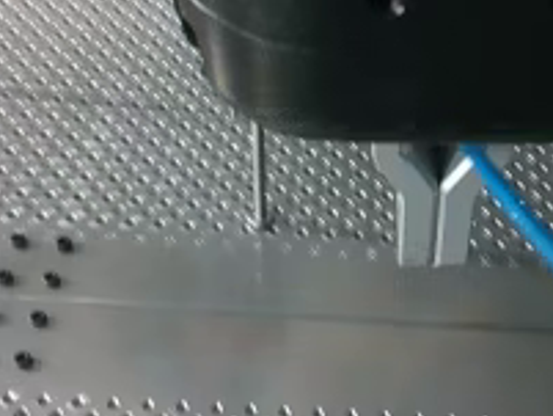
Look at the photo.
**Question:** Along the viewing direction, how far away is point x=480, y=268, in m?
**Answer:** 0.568 metres

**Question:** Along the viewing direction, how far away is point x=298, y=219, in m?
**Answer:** 0.600 metres

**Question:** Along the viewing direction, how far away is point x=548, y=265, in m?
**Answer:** 0.569 metres

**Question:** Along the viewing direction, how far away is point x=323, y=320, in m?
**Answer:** 0.542 metres

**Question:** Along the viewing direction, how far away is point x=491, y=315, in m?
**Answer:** 0.543 metres

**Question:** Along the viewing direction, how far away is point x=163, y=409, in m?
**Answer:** 0.504 metres

